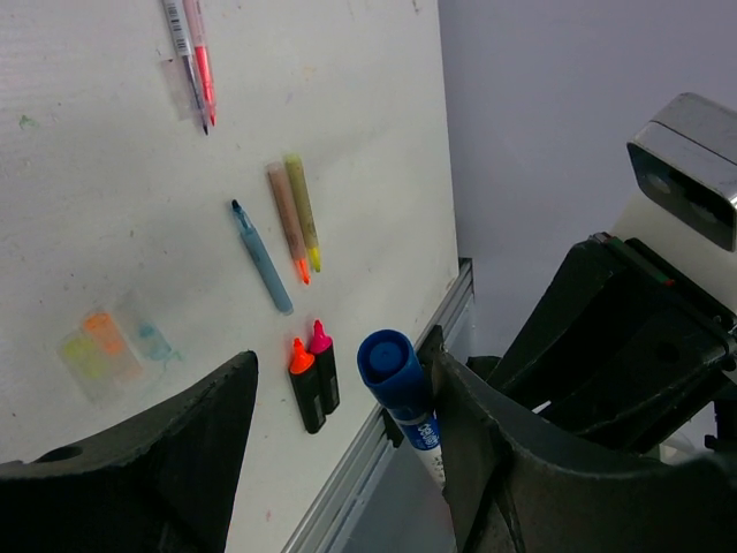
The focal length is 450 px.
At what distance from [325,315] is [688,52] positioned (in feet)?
1.880

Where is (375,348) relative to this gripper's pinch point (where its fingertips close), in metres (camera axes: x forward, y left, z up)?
(-0.018, -0.008, 0.005)

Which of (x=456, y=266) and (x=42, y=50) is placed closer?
(x=42, y=50)

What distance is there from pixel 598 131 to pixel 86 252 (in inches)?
26.40

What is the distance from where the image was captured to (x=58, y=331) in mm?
216

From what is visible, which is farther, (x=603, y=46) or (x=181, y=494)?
(x=603, y=46)

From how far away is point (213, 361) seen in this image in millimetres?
307

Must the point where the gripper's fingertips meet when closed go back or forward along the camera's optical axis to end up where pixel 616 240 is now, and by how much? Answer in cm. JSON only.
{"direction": "forward", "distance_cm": 3.6}

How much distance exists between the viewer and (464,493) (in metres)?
0.101

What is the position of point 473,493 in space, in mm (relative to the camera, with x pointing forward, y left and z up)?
(93, -20, -44)

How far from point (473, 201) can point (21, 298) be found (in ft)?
2.258

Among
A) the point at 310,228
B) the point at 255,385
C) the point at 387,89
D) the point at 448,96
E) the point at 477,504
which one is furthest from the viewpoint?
the point at 448,96

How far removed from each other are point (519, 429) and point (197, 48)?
0.923 ft

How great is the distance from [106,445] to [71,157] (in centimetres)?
19.6

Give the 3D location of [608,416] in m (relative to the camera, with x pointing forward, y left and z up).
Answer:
(0.169, -0.089, -0.052)

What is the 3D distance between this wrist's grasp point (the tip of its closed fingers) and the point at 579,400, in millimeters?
96

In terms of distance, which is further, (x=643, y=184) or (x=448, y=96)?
(x=448, y=96)

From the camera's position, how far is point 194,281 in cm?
28.7

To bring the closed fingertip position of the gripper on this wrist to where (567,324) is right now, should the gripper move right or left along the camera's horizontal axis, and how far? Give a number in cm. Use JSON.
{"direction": "right", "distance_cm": 8.6}

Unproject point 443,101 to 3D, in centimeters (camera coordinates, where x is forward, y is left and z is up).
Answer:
(67.6, -10.3, 26.9)

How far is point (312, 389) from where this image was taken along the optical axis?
392 millimetres

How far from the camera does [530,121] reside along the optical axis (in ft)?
2.256

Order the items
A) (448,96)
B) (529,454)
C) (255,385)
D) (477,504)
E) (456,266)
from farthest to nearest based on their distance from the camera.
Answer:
1. (456,266)
2. (448,96)
3. (255,385)
4. (477,504)
5. (529,454)

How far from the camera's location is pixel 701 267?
165 mm

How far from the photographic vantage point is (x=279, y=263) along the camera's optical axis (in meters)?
0.362

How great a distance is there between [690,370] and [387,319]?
41.4 centimetres

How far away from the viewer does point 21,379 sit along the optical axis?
8.01 inches
